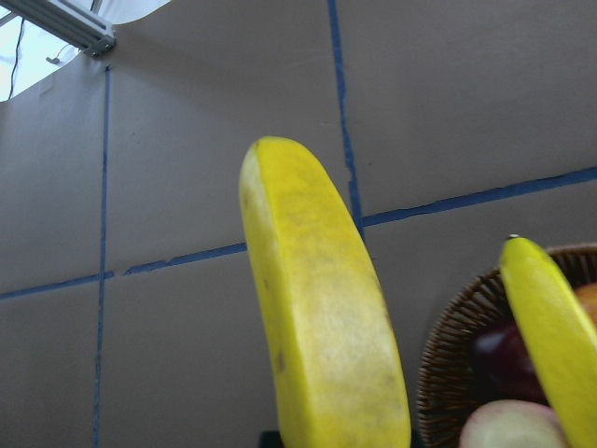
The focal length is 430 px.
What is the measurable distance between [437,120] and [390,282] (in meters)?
0.159

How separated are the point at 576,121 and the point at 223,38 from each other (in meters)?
0.433

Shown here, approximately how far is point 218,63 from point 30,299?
1.601ft

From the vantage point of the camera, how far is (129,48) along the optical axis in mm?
686

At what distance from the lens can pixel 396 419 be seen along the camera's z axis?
0.126m

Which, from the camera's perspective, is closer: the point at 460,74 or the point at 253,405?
the point at 460,74

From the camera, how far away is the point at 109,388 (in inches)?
22.34

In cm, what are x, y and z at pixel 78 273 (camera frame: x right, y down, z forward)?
(-33.2, 7.6, 64.7)

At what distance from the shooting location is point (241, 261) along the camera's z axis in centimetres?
49.6

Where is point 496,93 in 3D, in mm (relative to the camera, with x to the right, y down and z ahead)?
(177, -116, 386)

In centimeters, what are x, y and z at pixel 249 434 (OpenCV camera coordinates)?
(-5.2, 22.1, 44.9)

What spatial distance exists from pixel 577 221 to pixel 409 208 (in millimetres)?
135

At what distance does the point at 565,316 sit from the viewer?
24.9 centimetres

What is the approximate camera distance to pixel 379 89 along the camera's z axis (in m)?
0.446

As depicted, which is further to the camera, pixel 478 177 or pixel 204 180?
pixel 204 180

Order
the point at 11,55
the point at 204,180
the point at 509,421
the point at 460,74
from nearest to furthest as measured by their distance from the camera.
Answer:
the point at 509,421, the point at 460,74, the point at 204,180, the point at 11,55

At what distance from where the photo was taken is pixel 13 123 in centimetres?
84.2

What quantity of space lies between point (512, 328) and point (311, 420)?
0.230 metres

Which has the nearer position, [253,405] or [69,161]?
[253,405]

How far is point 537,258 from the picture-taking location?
10.80 inches

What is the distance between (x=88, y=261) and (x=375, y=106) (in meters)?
0.473

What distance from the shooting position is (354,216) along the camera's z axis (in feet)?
1.426

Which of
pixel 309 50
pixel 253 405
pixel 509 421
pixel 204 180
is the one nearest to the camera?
pixel 509 421
